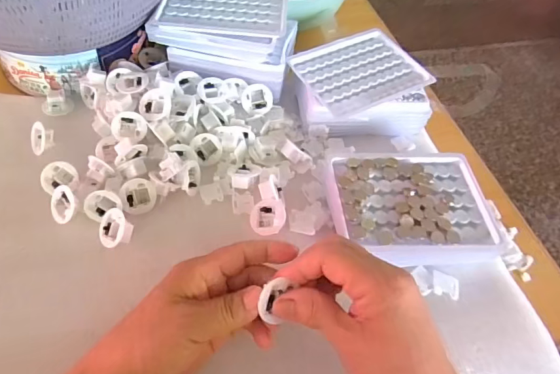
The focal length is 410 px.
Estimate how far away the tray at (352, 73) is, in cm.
44.3
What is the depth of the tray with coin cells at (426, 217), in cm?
35.4
